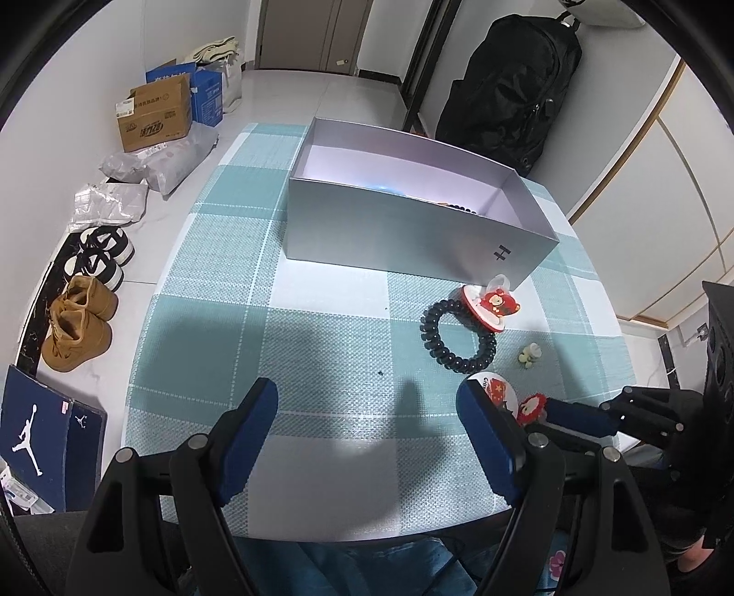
more remote of the black backpack at (509,92) and the red-and-white bear badge at (491,307)	the black backpack
range to the surface at (528,333)	19.5 cm
the open silver box at (413,229) or the surface at (414,523) in front	the surface at (414,523)
further back: the surface at (182,125) or the small green-white charm at (530,355)	the surface at (182,125)
the surface at (547,449) z-depth	6.4 cm
further back: the surface at (436,265) or the surface at (228,473)	the surface at (436,265)
